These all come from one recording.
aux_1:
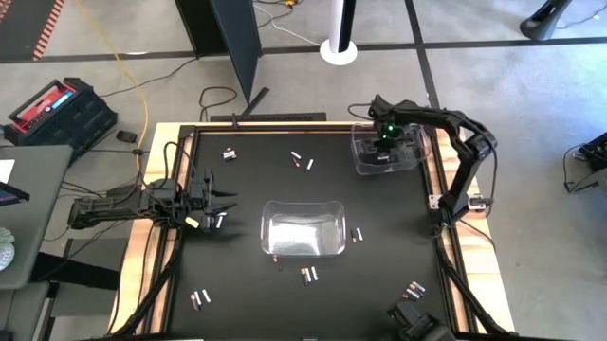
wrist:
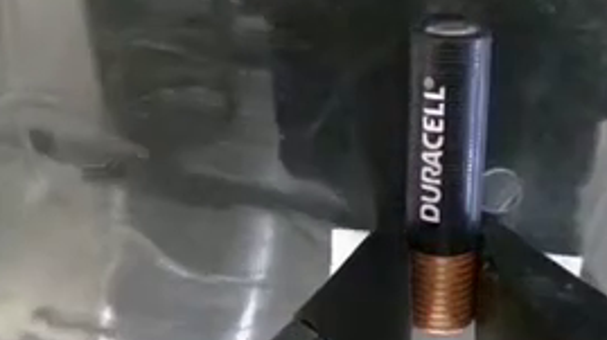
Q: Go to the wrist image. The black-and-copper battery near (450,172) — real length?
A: Around 4 cm
